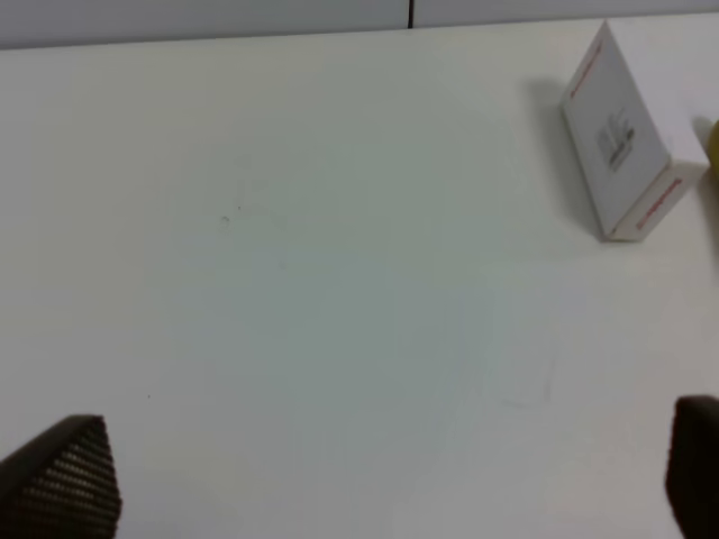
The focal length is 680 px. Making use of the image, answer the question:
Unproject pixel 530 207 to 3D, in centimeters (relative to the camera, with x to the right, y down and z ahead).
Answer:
(12.2, -4.9, 50.6)

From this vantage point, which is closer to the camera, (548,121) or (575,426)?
(575,426)

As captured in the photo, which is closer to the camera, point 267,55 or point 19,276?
point 19,276

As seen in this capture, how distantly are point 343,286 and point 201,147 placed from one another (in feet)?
0.570

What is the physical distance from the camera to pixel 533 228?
19.35 inches

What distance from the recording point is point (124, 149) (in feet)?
1.705

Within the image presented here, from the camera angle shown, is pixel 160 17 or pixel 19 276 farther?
pixel 160 17

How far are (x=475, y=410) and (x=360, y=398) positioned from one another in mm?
67

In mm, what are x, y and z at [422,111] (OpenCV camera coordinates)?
(48, -136, 572)

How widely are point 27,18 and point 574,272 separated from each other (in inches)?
19.92

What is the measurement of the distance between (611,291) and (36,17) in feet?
1.729

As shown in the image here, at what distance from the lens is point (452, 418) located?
0.389 meters

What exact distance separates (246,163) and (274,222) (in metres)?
0.067

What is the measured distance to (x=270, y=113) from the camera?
0.559 metres

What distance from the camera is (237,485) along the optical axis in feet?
1.166

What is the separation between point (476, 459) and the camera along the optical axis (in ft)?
1.223

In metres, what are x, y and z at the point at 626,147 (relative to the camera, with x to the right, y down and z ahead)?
(0.179, -0.087, 0.473)

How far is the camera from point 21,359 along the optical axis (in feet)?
1.308

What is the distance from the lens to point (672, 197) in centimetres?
44.8

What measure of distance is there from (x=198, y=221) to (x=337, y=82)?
0.196 meters

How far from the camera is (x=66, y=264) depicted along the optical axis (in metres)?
0.446
